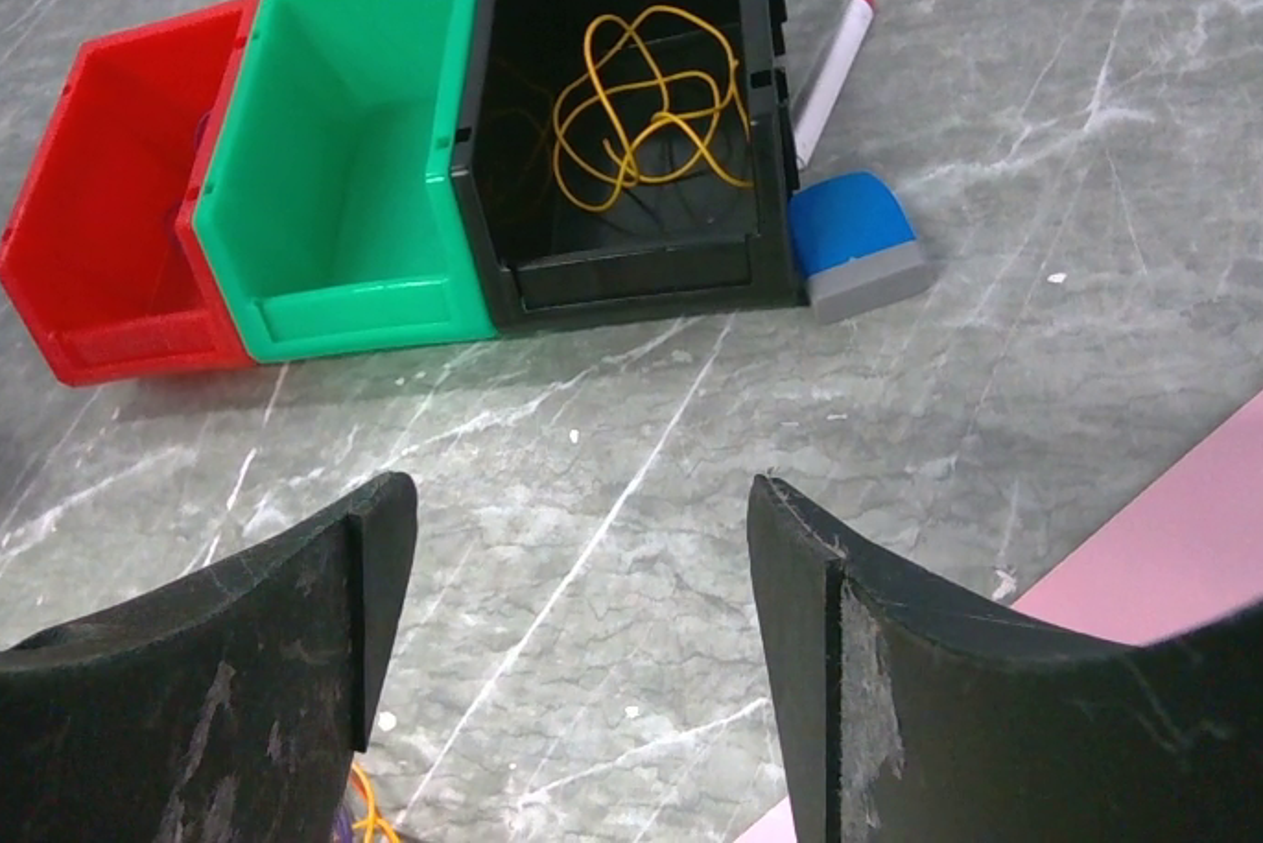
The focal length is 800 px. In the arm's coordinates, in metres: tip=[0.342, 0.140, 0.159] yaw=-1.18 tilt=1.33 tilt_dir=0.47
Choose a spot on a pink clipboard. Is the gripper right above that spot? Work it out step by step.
Pink clipboard: pixel (1249, 528)
Spot straight below the gripper: (727, 631)
Offset right in the picture ≈ 0.163 m
Offset up in the picture ≈ 0.023 m
Picture right, in the arm's axes = (cos(yaw), sin(yaw)) = (cos(-1.18), sin(-1.18)) = (0.381, -0.925)
Picture up, in the arm's axes = (-sin(yaw), cos(yaw)) = (0.925, 0.381)
Move = offset right * picture right + offset up * picture up = 0.163 * (0.381, -0.925) + 0.023 * (0.925, 0.381) = (0.083, -0.142) m
Goal = tip + move = (0.342, 0.140) + (0.083, -0.142) = (0.425, -0.002) m
Distance to move = sqrt(0.083^2 + (-0.142)^2) = 0.164 m
Lined up (within 0.02 m)? 0.164 >= 0.02, so no
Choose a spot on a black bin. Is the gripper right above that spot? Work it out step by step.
Black bin: pixel (684, 251)
Spot straight below the gripper: (727, 631)
Offset right in the picture ≈ 0.001 m
Offset up in the picture ≈ 0.128 m
Picture right, in the arm's axes = (cos(yaw), sin(yaw)) = (cos(-1.18), sin(-1.18)) = (0.381, -0.925)
Picture up, in the arm's axes = (-sin(yaw), cos(yaw)) = (0.925, 0.381)
Move = offset right * picture right + offset up * picture up = 0.001 * (0.381, -0.925) + 0.128 * (0.925, 0.381) = (0.119, 0.048) m
Goal = tip + move = (0.342, 0.140) + (0.119, 0.048) = (0.461, 0.188) m
Distance to move = sqrt(0.119^2 + 0.048^2) = 0.128 m
Lined up (within 0.02 m)? 0.128 >= 0.02, so no
